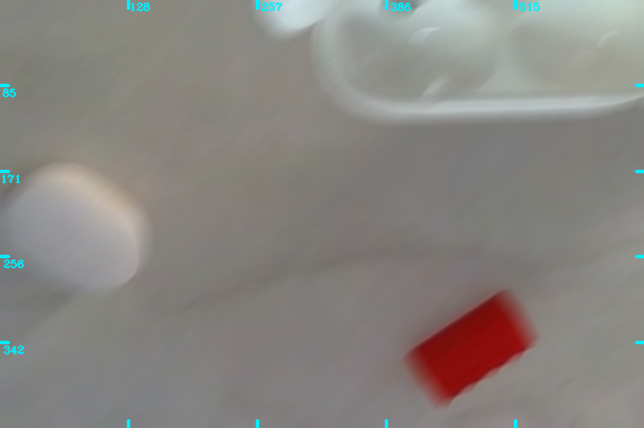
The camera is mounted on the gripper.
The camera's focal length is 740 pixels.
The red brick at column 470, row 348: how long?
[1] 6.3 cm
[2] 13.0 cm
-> 1
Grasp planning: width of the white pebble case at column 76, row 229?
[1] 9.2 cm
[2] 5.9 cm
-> 2
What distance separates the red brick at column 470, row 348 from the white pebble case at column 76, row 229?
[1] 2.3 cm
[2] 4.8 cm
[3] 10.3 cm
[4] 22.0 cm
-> 4
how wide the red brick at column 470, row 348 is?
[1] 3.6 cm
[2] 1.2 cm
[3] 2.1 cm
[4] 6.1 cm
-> 1
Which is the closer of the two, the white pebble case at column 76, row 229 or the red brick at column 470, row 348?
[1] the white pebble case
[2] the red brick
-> 1
